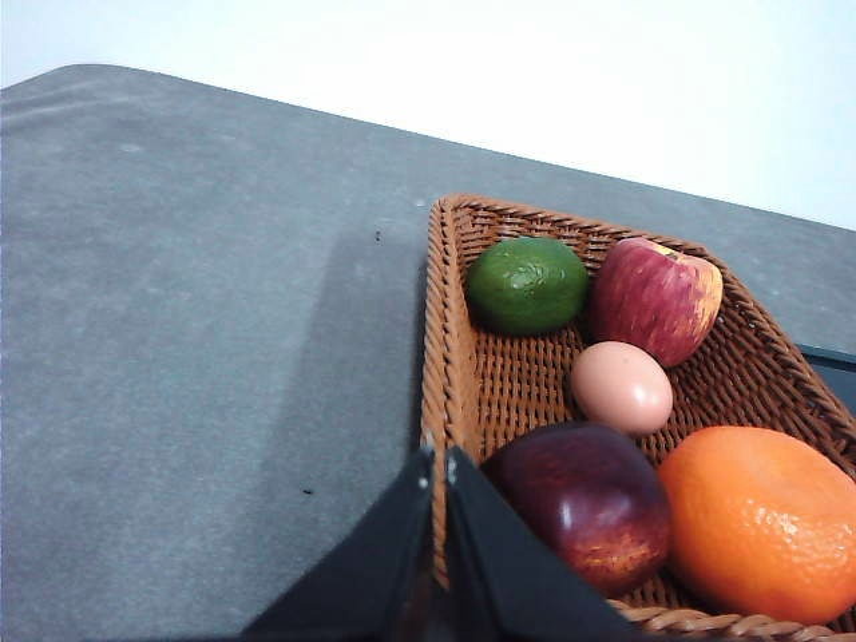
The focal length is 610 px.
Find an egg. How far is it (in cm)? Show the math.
Position in the image: (622, 387)
Endpoints: (573, 368), (672, 405)
Size in pixels = √((672 − 573)² + (405 − 368)²) = 106 px
True size ≈ 5.0 cm
Depth = focal length × true size ÷ size in pixels = 610 × 5.0 ÷ 106 = 28.8 cm
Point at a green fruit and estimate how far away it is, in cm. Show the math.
Position in the image: (527, 285)
Endpoints: (527, 237), (527, 336)
Size in pixels = 336 − 237 = 99 px
True size ≈ 5.7 cm
Depth = focal length × true size ÷ size in pixels = 610 × 5.7 ÷ 99 = 35.1 cm
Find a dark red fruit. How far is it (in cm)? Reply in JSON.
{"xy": [589, 503], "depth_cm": 19.3}
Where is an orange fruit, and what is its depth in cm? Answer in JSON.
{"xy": [760, 522], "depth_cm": 20.6}
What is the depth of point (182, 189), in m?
0.456
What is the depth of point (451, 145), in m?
0.701
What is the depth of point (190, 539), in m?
0.225
